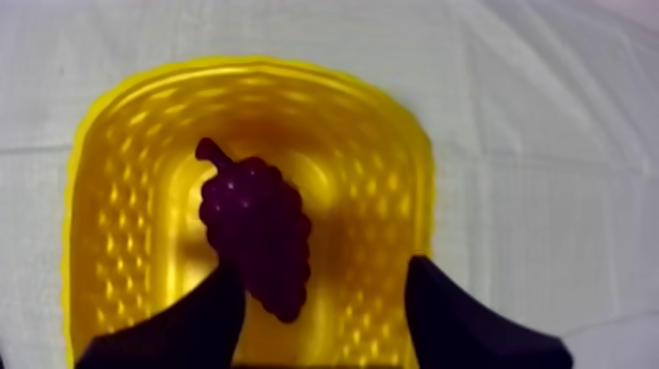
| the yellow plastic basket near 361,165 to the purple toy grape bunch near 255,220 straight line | 7.4 cm |
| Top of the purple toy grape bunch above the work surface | 4.9 cm |
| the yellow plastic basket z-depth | 24.0 cm |
